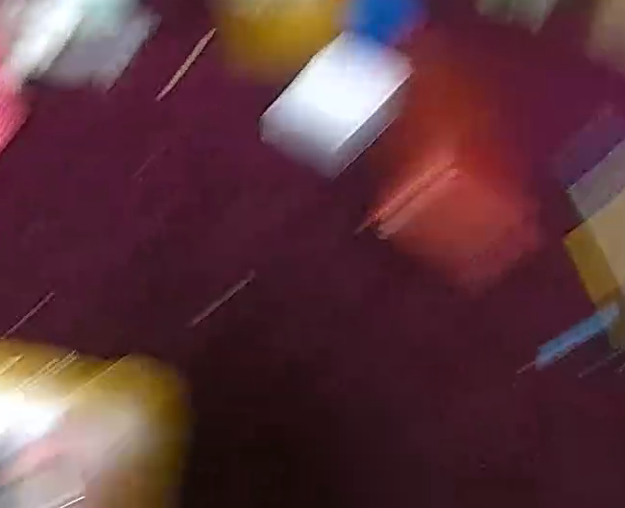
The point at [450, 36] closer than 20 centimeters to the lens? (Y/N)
N
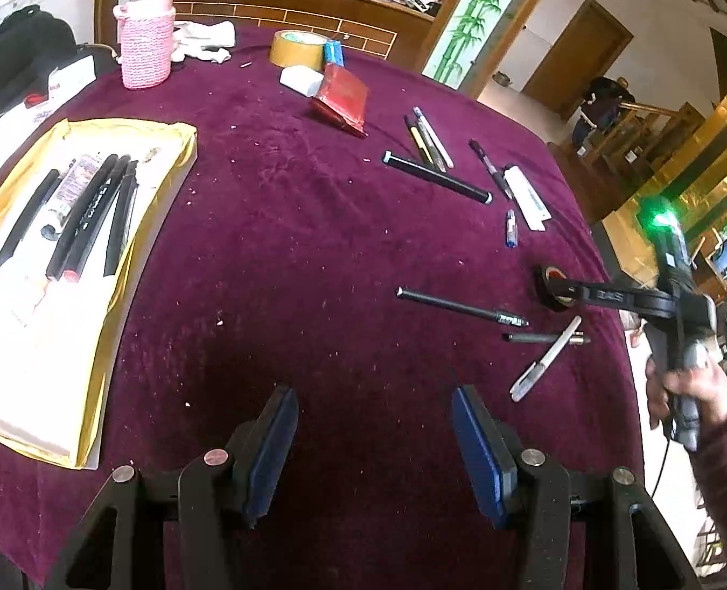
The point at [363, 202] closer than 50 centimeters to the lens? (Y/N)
Y
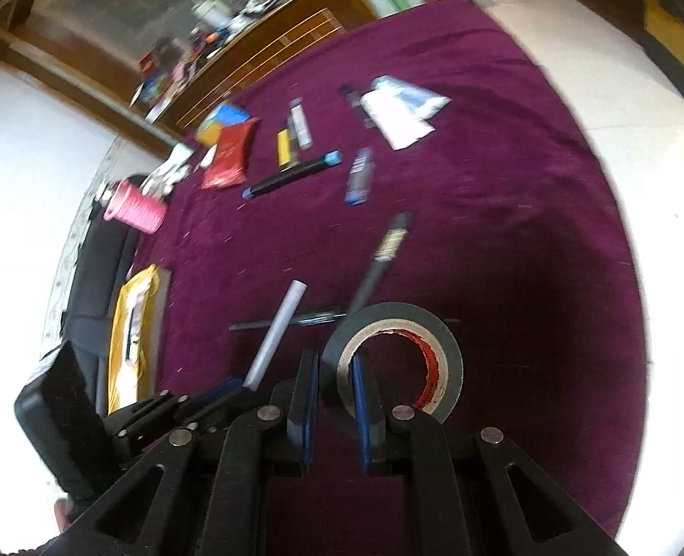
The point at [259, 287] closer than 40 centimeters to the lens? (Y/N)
Y
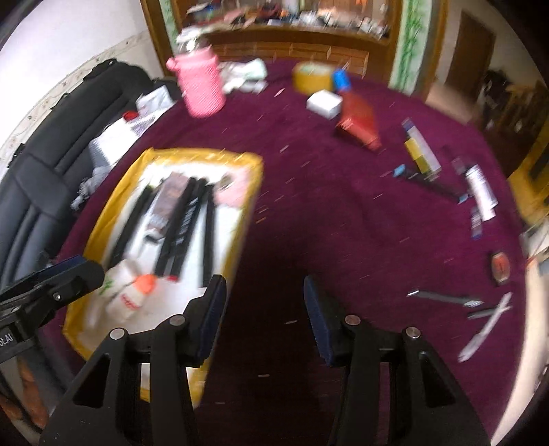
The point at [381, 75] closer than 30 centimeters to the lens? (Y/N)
N
